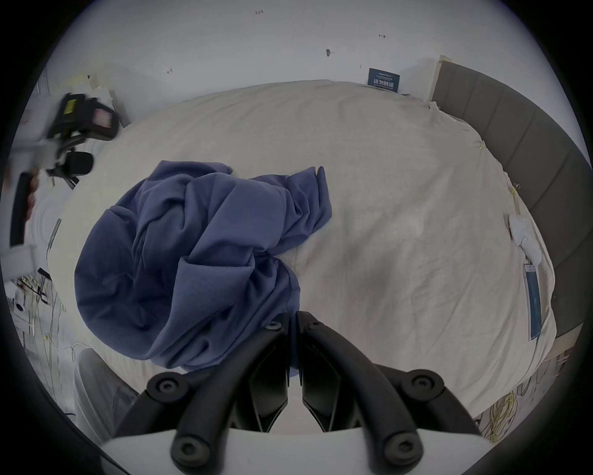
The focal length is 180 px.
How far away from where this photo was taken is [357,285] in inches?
6.35

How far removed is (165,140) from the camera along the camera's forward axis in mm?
359

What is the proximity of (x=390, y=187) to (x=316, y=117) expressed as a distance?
0.832 ft

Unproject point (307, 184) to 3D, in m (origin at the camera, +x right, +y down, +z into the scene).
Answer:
(0.013, -0.062, 0.197)

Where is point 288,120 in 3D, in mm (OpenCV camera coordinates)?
(-18, -263, 337)

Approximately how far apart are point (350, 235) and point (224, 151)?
0.267m

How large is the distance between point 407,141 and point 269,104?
0.391m

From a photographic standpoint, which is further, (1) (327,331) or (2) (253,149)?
(2) (253,149)

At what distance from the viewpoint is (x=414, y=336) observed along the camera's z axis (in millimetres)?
129

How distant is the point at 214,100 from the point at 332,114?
1.762 feet

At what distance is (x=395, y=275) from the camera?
0.532ft

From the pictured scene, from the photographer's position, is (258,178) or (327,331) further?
(258,178)

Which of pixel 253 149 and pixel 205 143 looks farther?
pixel 205 143

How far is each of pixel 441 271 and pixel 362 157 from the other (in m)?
0.205

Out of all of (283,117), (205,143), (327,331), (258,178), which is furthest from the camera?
(283,117)

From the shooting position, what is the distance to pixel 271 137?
29.7 centimetres

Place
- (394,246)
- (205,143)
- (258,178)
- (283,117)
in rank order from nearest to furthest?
(394,246), (258,178), (205,143), (283,117)

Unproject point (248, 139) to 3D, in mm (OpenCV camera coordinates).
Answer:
(-94, -194, 301)

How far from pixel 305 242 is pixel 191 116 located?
625 mm

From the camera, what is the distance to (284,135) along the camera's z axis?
0.298 meters

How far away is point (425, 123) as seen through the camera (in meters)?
0.347

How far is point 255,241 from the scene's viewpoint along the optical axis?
0.133 m

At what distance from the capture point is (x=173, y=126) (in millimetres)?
417
